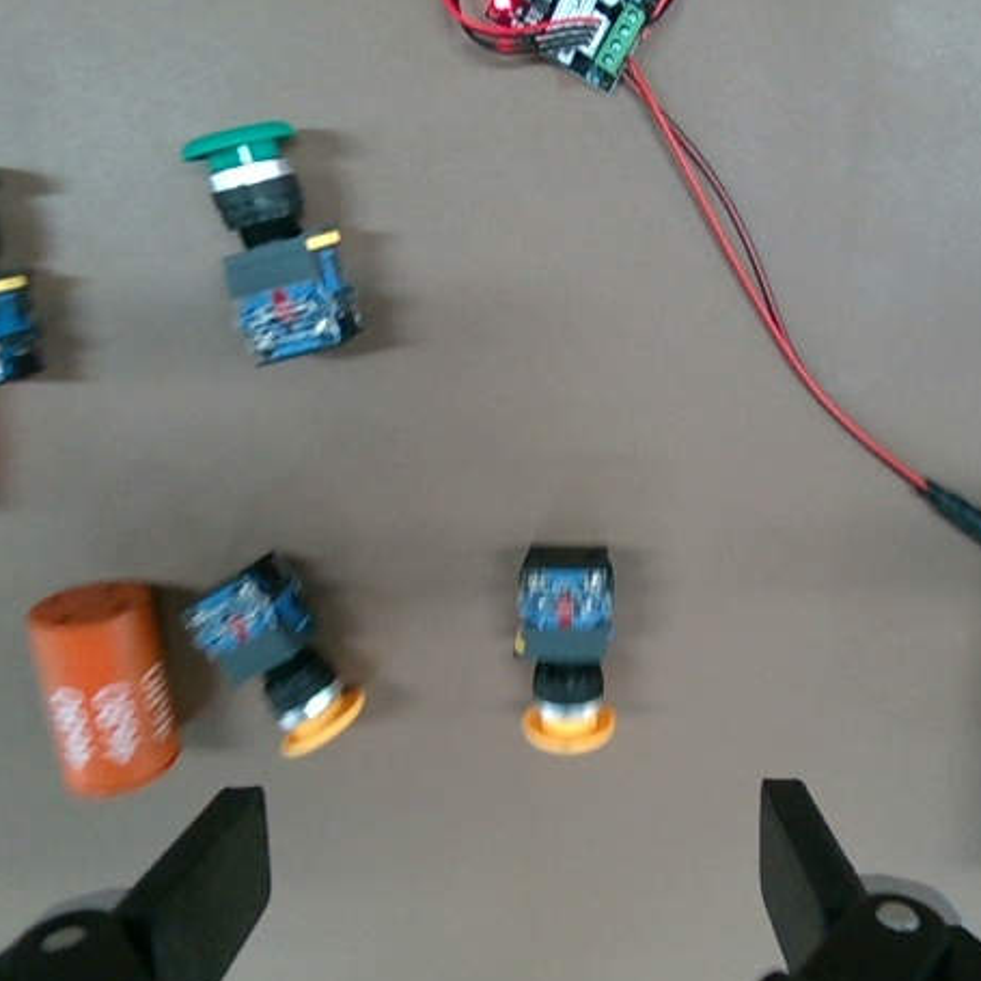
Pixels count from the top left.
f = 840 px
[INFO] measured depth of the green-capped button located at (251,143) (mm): 277
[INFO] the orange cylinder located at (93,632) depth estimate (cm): 32.7
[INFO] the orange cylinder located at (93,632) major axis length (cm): 8.7
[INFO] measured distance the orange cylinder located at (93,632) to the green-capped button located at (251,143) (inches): 7.7
